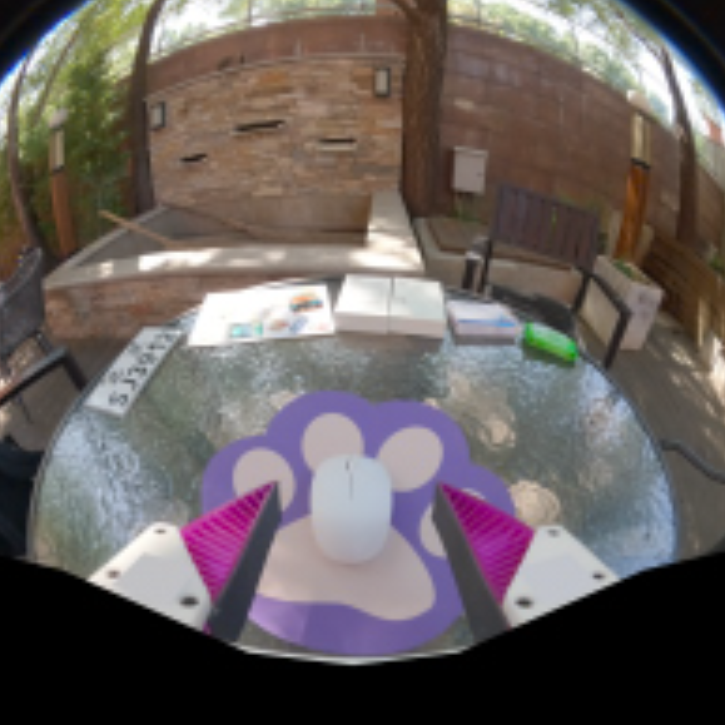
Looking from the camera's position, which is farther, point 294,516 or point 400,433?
point 400,433

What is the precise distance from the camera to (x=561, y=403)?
35.2 cm

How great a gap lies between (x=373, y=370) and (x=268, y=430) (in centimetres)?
14.3

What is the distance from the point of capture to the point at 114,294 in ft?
4.65

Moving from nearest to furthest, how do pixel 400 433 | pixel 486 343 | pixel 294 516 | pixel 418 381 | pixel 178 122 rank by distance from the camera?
pixel 294 516 → pixel 400 433 → pixel 418 381 → pixel 486 343 → pixel 178 122

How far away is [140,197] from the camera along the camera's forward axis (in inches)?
104.85

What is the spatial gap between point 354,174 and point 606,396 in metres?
2.92

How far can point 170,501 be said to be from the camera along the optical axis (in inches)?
9.41

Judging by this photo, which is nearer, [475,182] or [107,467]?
[107,467]

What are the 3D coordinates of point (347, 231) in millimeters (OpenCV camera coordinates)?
(-140, -1277, 3014)

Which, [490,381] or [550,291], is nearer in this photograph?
[490,381]

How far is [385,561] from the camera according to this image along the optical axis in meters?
0.21

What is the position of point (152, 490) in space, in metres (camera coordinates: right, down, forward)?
(-0.197, 0.120, 0.244)

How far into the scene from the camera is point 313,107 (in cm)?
224.2

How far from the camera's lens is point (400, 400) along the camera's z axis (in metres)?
0.35

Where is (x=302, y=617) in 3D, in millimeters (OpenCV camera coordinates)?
(-41, 180, 176)

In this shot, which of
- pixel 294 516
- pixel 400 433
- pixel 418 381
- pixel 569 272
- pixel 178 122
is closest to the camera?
pixel 294 516

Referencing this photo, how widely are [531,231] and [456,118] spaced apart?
2205 millimetres

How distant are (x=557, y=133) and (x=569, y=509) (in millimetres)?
3769

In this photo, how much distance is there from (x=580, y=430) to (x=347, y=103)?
3.06 m

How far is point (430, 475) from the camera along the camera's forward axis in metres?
0.28

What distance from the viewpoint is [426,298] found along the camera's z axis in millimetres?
474

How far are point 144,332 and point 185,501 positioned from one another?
31.8cm
